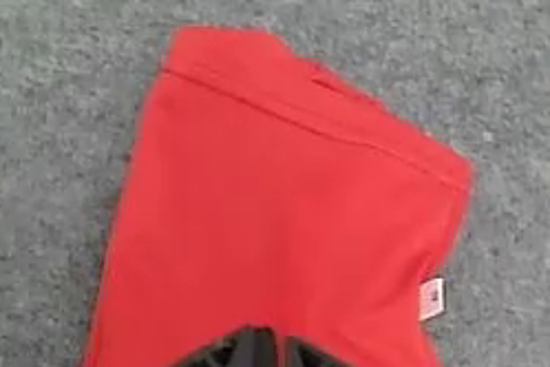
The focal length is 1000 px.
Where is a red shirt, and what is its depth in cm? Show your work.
Location: (283, 219)
Edges: (113, 222), (457, 238)
Size in the image = √((457 - 113)² + (238 - 222)²) = 344 px
True size ≈ 13.2 cm
Depth = focal length · true size / size in the image = 1000 · 13.2 / 344 = 38.4 cm
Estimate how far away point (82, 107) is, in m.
0.39
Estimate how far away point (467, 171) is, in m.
0.40
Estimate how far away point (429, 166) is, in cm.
39.2
